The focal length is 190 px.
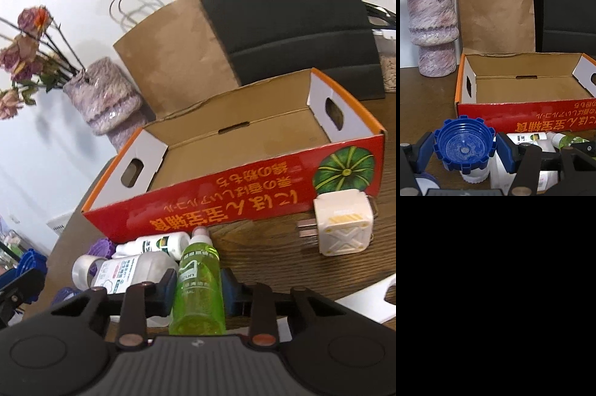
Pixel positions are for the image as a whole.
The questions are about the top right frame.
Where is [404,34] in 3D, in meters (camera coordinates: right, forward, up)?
(-0.299, 0.545, 0.207)

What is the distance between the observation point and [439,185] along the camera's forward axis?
227 mm

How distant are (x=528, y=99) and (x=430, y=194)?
0.381 m

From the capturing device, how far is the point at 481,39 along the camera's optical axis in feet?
1.702

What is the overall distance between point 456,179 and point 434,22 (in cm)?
35.7

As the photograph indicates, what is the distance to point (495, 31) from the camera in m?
0.501

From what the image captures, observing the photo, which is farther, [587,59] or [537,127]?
[587,59]

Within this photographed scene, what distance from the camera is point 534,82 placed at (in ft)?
1.615

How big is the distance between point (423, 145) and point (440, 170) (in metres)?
0.163

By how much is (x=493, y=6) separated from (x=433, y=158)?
15.95 inches

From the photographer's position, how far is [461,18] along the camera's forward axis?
505 mm

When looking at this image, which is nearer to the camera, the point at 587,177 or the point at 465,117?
the point at 587,177

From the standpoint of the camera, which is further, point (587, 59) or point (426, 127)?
point (587, 59)

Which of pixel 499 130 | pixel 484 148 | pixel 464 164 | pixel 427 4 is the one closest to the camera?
pixel 464 164

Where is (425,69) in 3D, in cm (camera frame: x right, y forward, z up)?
(-19.8, 50.1, 7.8)

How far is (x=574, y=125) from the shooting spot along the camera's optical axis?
31.9 centimetres

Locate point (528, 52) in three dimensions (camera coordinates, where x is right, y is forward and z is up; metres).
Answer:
(0.087, 0.525, 0.126)

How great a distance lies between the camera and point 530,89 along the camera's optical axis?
0.464 m

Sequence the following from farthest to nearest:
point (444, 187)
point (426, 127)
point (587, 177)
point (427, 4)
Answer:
point (427, 4) > point (426, 127) > point (444, 187) > point (587, 177)

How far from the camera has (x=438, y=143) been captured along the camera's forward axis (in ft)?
0.470

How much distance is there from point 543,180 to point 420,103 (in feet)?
1.005

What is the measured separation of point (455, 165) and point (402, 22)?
1.820ft

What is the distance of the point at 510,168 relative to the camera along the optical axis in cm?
10.5
